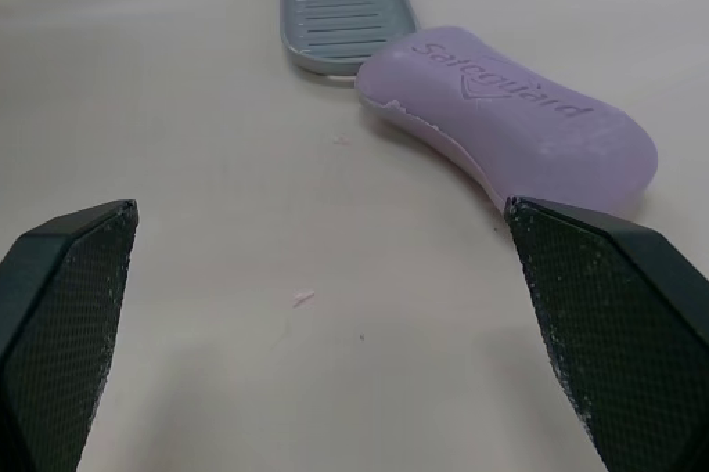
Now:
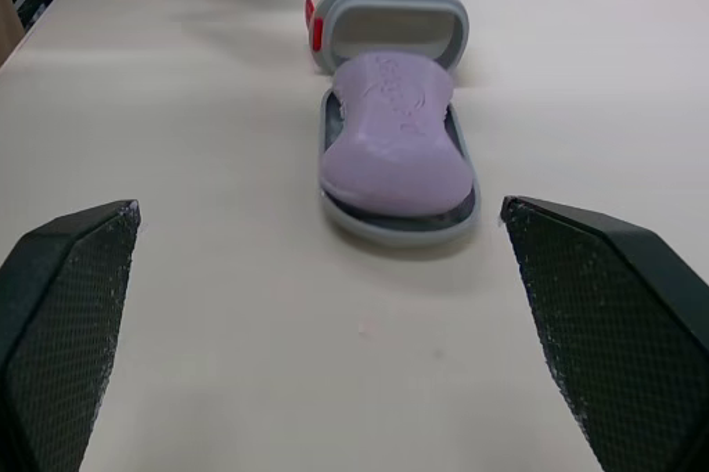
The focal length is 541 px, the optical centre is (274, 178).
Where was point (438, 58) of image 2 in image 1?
out of view
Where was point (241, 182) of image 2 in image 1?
[215, 51]
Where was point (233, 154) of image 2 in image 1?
[204, 35]
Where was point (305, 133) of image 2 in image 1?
[265, 13]
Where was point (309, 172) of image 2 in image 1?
[273, 37]
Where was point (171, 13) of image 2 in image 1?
out of view
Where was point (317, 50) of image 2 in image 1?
out of view
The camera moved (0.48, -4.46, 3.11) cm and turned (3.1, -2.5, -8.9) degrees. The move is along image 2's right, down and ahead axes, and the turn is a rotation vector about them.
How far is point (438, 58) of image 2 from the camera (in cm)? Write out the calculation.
Same point in image 1: out of view, so can't triangulate
Estimated depth ≈ 25.7 cm
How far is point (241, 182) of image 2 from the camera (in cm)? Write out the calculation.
Same point in image 1: (215, 51)
Lens distortion: small
Without the rotation = (215, 51) rotated by (-3.1, 2.5, 8.9) degrees = (257, 76)
Shift in y = 76 - 182 = -106 px
Pixels from centre = 76 - 178 = -102 px
Depth = (focal length · move down - pixels from centre · move ahead) / shift = (541 · (-4.46) - (-102) · 3.11) / (-106) = (-2412.86 - (-317.22)) / (-106) = -2095.64 / (-106) = 19.8 cm
